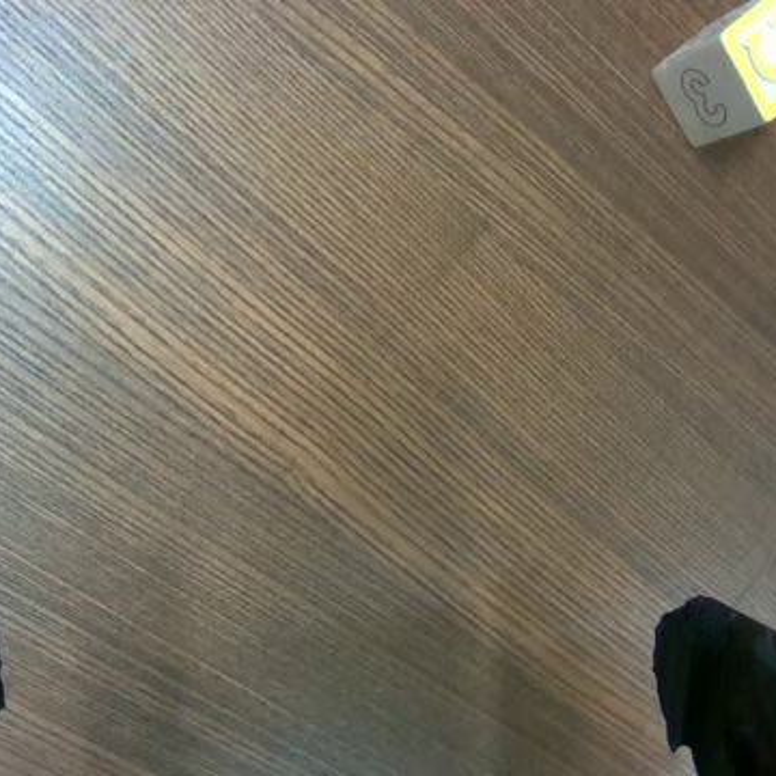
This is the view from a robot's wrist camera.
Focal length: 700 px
### What would it take, sideways and vertically, for the arm to point at the yellow-faced cube?
A: right by 11.9 centimeters and down by 6.8 centimeters
B: right by 11.9 centimeters and up by 6.8 centimeters
C: left by 11.9 centimeters and up by 6.8 centimeters
D: left by 11.9 centimeters and down by 6.8 centimeters
B

### How much further along its pointing direction must the tool tip go to reach the level of the yellow-faced cube?
A: 58.7 centimeters
B: 7.7 centimeters
C: 15.2 centimeters
D: 29.9 centimeters
C

